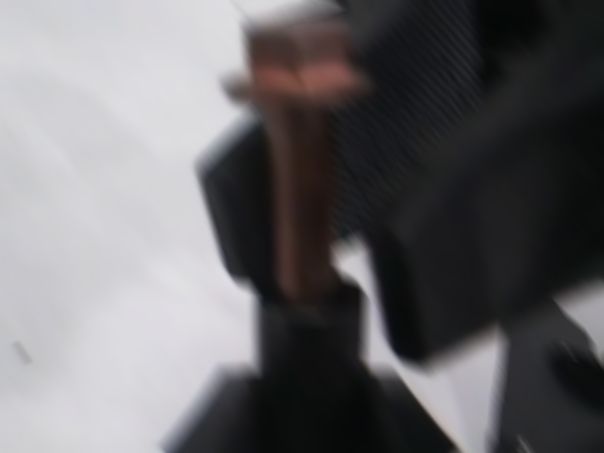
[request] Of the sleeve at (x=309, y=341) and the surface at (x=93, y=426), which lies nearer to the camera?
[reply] The sleeve at (x=309, y=341).
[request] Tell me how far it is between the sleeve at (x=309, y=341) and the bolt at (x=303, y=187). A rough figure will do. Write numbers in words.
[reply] Twenty-two millimetres.
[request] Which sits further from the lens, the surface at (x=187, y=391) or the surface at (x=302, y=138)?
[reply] The surface at (x=187, y=391).
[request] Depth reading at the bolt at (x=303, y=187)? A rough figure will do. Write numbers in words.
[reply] Ninety-one millimetres.
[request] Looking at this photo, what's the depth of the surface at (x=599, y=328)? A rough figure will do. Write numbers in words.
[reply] Six hundred ninety-eight millimetres.
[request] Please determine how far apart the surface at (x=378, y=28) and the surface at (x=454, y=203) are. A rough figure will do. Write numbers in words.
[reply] Forty-eight millimetres.
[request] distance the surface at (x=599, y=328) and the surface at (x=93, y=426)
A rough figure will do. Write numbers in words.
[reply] Five hundred sixty-six millimetres.
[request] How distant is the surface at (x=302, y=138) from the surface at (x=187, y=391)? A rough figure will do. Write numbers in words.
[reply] Two hundred fifty-three millimetres.
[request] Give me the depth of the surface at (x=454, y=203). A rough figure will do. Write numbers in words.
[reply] Ninety-eight millimetres.
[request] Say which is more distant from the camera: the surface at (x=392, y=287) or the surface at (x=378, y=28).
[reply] The surface at (x=378, y=28).
